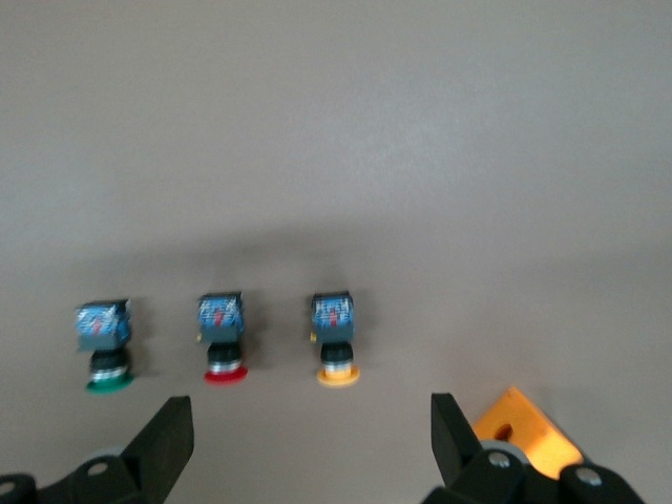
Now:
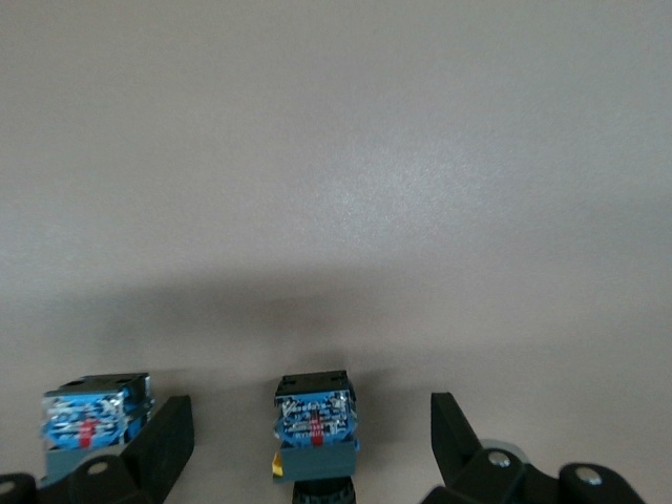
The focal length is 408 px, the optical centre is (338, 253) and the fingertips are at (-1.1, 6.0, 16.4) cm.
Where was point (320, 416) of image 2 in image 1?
[335, 311]
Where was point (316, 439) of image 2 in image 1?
[333, 322]
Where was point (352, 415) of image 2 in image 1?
[351, 311]
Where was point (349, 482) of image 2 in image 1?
[349, 345]
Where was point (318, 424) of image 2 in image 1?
[334, 315]
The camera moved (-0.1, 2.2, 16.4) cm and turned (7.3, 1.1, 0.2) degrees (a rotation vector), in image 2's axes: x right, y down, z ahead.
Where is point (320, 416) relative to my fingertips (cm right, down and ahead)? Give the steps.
Same point in image 1: (335, 311)
Lens distortion: small
With the camera's turn undone = (335, 311) rotated by (-7.3, -1.1, -0.2) degrees = (327, 365)
Disparity in y = 365 - 416 = -51 px
Pixels from centre = 365 - 253 = 112 px
Depth = (focal length * move down - pixels from centre * move ahead) / disparity = (408 * 2.2 - 112 * 16.4) / (-51) = (897.6 - 1836.8) / (-51) = -939.2 / (-51) = 18.4 cm
Right of the camera = (x - centre x) * depth / focal length = (320 - 338) * 18.4 / 408 = -0.8 cm
Down from the camera = (y - centre y) * depth / focal length = (416 - 253) * 18.4 / 408 = 7.4 cm
From the fingertips = (right, down, depth) - fingertips = (-0.8, 7.4, 18.4) - (-1.1, 6.0, 16.4) = (0.3, 1.4, 2.0) cm
Would closing now pinch that exact spot? no
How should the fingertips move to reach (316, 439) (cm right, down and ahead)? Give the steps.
Same point in image 1: (333, 322)
Lens distortion: small
With the camera's turn undone = (333, 322) rotated by (-7.3, -1.1, -0.2) degrees = (325, 377)
Disparity in y = 377 - 439 = -62 px
Pixels from centre = 377 - 253 = 124 px
Depth = (focal length * move down - pixels from centre * move ahead) / disparity = (408 * 2.2 - 124 * 16.4) / (-62) = (897.6 - 2033.6) / (-62) = -1136 / (-62) = 18.3 cm
Right of the camera = (x - centre x) * depth / focal length = (316 - 338) * 18.3 / 408 = -1.0 cm
Down from the camera = (y - centre y) * depth / focal length = (439 - 253) * 18.3 / 408 = 8.3 cm
From the fingertips = (right, down, depth) - fingertips = (-1.0, 8.3, 18.3) - (-1.1, 6.0, 16.4) = (0.1, 2.3, 1.9) cm
Would closing now pinch that exact spot? no
